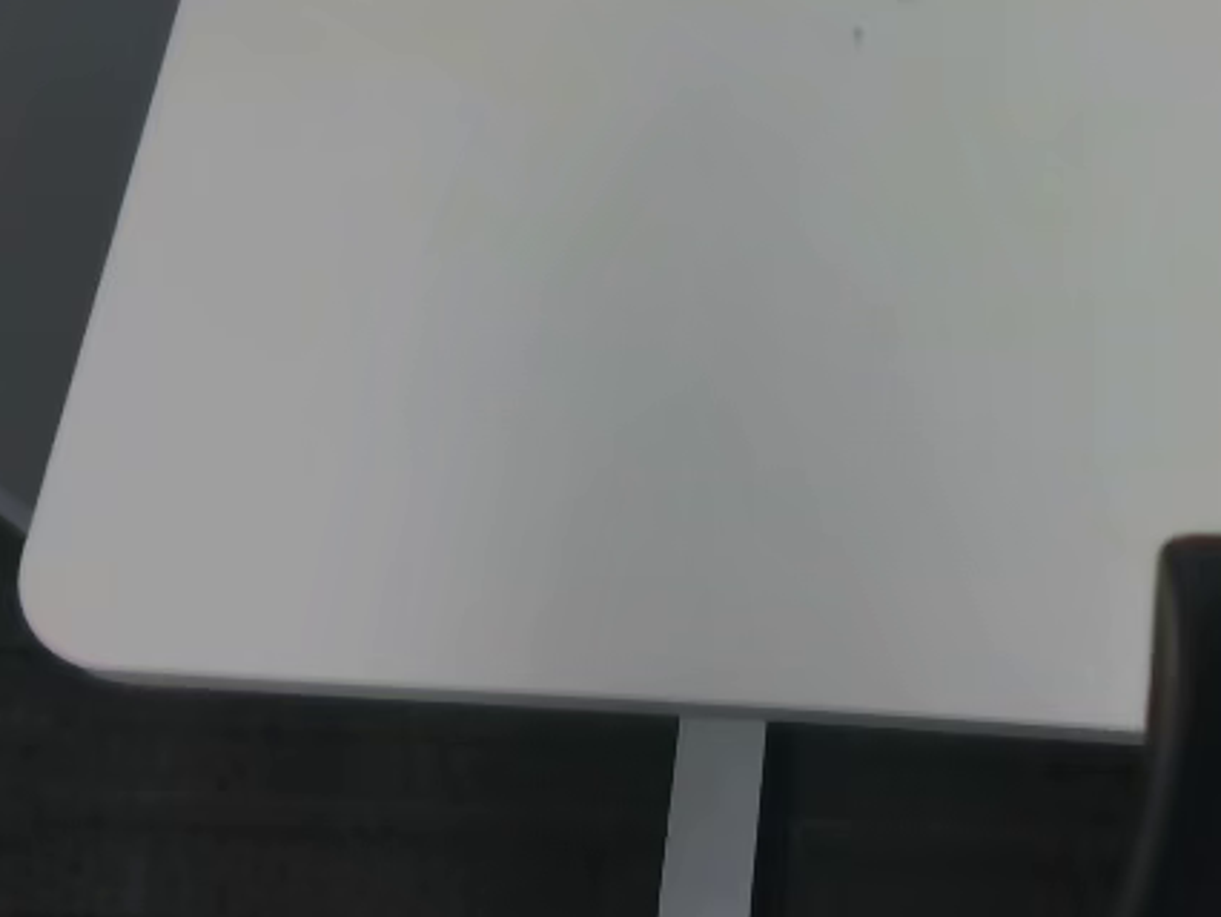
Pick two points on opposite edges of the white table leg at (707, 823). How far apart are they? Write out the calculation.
Physical size ≈ 5.7 cm
Endpoints: (669, 820), (754, 828)
Size in the image = sqrt((754 - 669)^2 + (828 - 820)^2) = 85 px
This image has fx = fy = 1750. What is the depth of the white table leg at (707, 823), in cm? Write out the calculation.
Depth = focal length * physical size / size in the image = 1750 * 5.7 / 85 = 117.4 cm
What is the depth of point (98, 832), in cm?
119.1
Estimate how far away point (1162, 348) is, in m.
0.504
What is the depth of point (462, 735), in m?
1.212
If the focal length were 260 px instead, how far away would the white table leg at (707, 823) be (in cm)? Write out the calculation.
Depth = focal length * physical size / size in the image = 260 * 5.7 / 85 = 17.4 cm
